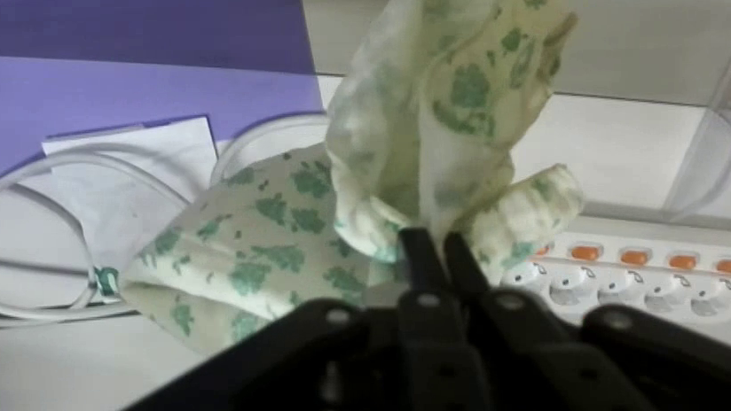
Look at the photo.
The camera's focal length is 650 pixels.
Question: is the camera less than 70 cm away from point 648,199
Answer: yes

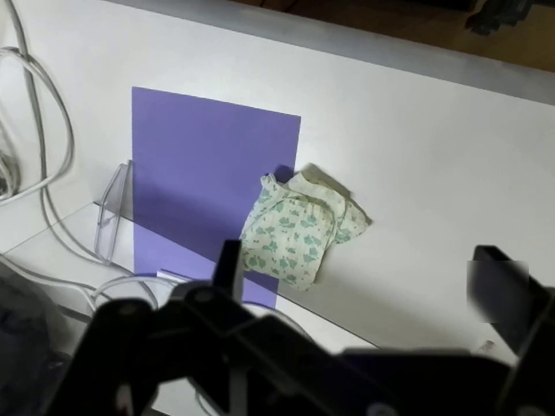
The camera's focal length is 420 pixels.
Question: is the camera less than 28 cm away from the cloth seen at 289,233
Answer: no

